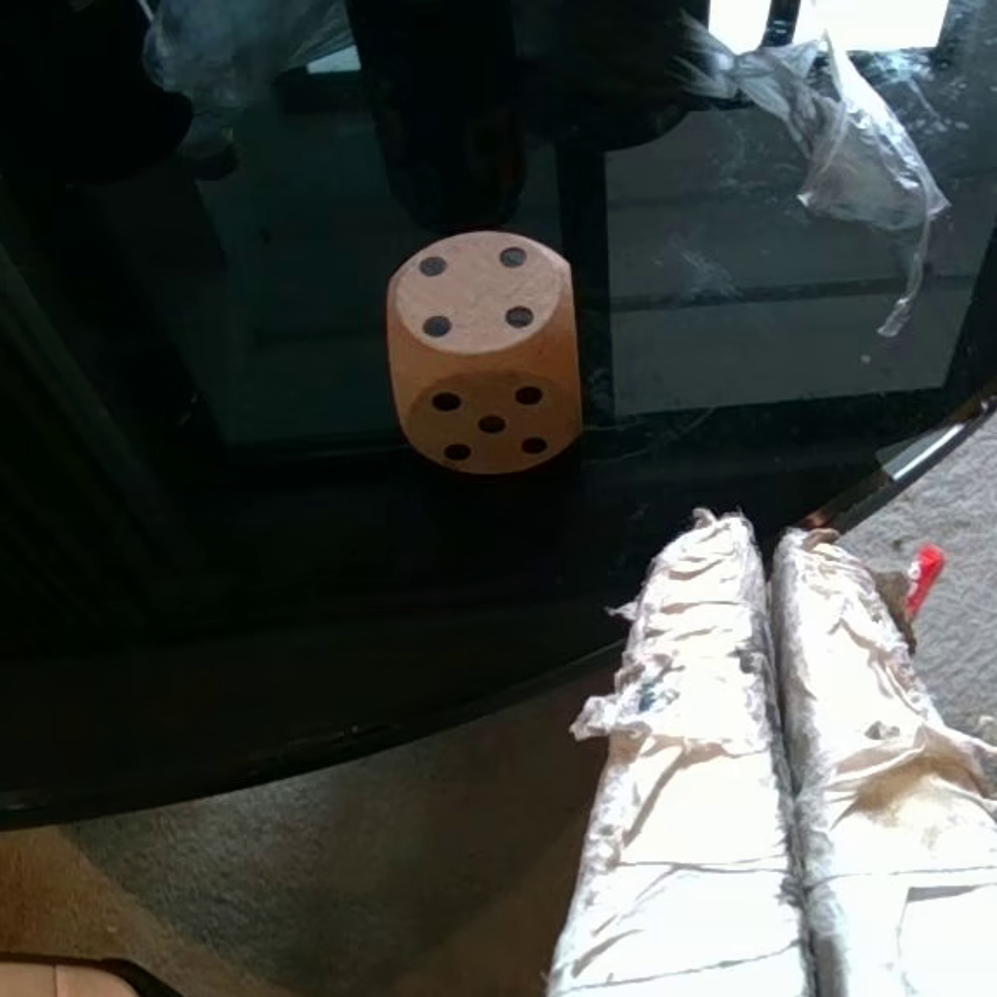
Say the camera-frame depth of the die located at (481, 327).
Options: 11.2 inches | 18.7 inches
11.2 inches
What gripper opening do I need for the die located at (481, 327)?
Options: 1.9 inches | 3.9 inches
1.9 inches
